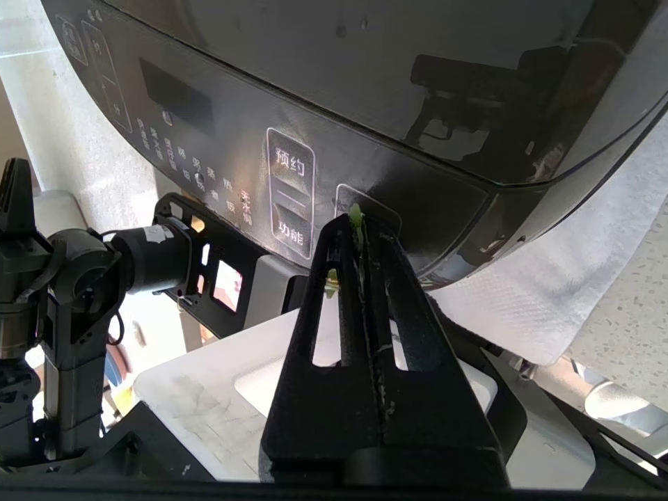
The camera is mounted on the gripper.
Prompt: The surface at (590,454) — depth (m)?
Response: Roughly 0.337 meters from the viewpoint.

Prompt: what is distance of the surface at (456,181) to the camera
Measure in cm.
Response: Approximately 10.1 centimeters.

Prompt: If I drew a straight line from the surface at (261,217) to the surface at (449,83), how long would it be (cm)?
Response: I get 9.0 centimeters.

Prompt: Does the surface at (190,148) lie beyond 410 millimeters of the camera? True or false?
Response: False.

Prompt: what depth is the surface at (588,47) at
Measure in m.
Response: 0.074 meters from the camera.

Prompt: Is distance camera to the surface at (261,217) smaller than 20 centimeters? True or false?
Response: True.

